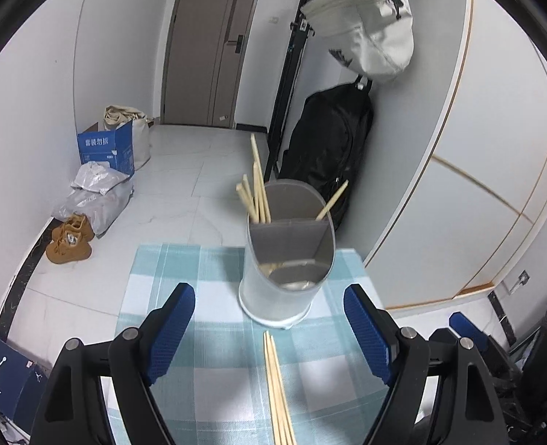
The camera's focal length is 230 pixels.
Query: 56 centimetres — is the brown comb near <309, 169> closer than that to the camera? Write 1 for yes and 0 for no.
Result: not in view
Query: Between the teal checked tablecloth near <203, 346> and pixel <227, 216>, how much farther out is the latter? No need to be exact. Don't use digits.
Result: ninety centimetres
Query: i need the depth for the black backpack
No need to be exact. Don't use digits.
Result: forty-eight centimetres
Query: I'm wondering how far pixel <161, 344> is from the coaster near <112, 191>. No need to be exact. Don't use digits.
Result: coaster not found
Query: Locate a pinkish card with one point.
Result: no pinkish card visible
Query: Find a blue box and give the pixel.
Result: <106, 150>
